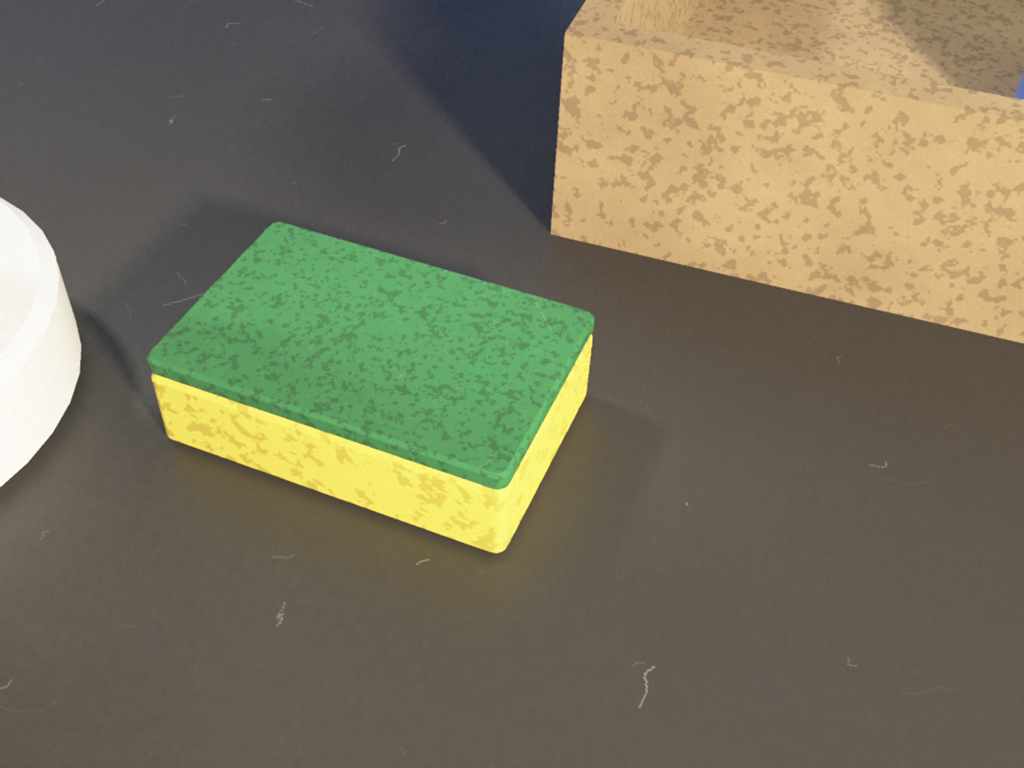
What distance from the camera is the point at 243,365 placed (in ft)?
0.96

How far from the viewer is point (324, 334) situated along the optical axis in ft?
0.99

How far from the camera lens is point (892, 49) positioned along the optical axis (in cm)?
48.8

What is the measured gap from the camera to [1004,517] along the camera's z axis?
30.8 centimetres

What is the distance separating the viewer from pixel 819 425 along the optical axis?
12.99 inches

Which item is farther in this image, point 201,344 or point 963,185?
point 963,185

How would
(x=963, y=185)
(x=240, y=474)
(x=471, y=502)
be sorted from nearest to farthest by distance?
(x=471, y=502) < (x=240, y=474) < (x=963, y=185)

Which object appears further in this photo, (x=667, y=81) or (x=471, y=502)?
(x=667, y=81)

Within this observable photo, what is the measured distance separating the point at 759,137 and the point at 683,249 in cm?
5.0

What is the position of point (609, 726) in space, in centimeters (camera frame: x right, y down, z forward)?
(2.2, 7.9, 25.9)

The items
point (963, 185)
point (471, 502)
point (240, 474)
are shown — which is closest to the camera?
point (471, 502)

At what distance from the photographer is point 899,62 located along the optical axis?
480mm

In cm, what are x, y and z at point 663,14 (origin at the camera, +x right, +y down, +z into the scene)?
(5.8, -14.1, 43.1)

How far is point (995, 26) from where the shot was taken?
1.662ft

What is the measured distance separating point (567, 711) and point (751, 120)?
0.598ft

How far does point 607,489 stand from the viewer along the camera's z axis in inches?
12.20

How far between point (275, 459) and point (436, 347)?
5.2 centimetres

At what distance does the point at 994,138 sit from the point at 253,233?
0.770ft

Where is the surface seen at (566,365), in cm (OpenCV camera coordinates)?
(1.4, -0.5, 29.9)

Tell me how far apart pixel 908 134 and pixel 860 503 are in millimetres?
107

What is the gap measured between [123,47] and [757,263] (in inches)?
11.13

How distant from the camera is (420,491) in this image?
0.29m
